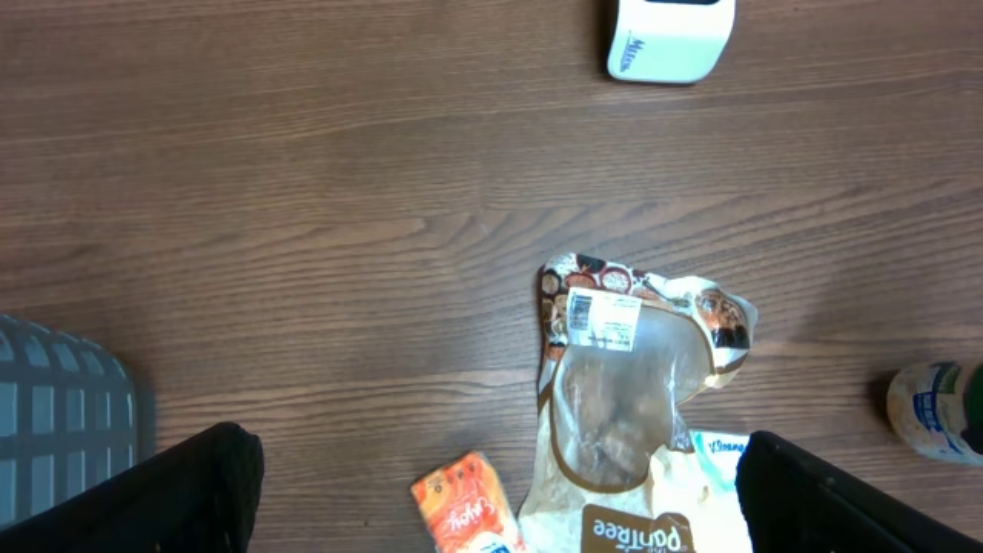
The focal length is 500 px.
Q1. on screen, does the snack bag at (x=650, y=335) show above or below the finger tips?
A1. above

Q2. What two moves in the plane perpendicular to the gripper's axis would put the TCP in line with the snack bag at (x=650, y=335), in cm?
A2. 9.8 centimeters to the right; 9.7 centimeters down

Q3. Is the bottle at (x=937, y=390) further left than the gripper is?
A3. no

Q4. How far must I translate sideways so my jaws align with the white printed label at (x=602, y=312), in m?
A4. 0.071 meters to the right

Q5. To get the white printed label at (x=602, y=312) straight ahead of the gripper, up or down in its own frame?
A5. down

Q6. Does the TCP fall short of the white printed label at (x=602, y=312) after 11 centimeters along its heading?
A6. yes

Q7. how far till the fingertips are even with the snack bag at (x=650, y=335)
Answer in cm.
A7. 19.2 centimeters

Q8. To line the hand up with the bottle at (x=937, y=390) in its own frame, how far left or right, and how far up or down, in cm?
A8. 28.7 centimeters to the right; 13.4 centimeters down

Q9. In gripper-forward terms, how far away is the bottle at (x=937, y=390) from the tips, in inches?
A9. 7.3 inches

